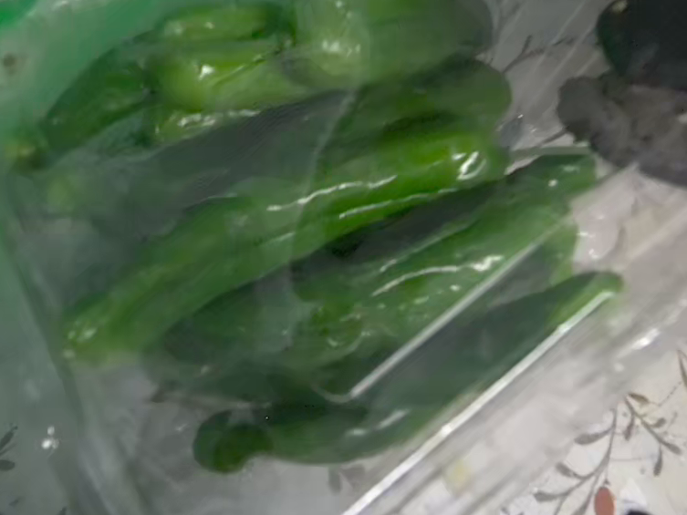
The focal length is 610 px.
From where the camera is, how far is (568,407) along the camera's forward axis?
0.648 ft

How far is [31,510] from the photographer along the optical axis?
149 mm

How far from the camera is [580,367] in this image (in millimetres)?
201

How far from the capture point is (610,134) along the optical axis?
0.121m

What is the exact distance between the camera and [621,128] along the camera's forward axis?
119 millimetres
